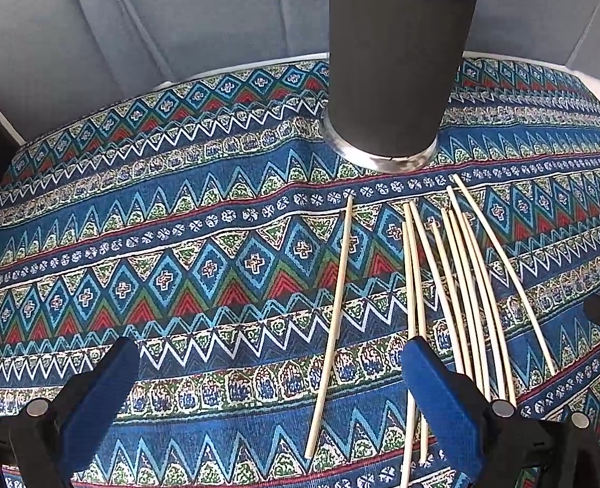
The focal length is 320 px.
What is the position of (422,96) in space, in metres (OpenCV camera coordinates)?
(0.092, -0.108, 0.211)

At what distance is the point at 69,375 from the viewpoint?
0.193 m

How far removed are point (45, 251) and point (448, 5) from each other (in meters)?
0.385

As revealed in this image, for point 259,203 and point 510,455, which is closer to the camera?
point 510,455

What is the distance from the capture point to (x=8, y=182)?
28.6cm

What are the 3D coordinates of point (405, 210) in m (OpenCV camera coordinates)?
(0.086, -0.027, 0.254)

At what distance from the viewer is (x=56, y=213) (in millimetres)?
264

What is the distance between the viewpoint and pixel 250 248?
24.4 centimetres

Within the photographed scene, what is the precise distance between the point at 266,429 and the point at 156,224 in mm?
185

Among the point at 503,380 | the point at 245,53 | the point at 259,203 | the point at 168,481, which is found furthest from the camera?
the point at 245,53

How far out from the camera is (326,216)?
257mm

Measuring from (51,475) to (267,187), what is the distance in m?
0.252

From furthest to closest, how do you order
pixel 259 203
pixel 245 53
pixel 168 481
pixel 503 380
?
pixel 245 53
pixel 259 203
pixel 503 380
pixel 168 481

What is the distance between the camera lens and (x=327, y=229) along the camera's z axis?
25.1 centimetres

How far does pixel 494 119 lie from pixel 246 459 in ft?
1.365

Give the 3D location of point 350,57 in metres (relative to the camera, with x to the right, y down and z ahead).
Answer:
(0.039, -0.133, 0.204)

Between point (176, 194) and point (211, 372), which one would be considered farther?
point (176, 194)

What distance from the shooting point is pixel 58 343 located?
20.6cm

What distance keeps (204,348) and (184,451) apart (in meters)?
0.076

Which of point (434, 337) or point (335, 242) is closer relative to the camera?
point (434, 337)

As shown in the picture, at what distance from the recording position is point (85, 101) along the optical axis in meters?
0.319

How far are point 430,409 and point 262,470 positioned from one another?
0.142 metres

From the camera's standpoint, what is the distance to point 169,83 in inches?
13.44
